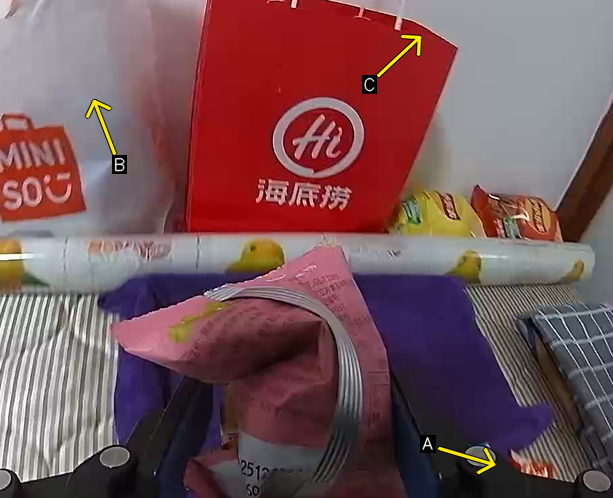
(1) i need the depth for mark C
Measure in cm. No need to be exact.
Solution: 32 centimeters
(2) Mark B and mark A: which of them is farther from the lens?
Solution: mark B
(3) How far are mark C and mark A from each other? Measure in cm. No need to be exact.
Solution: 35 centimeters
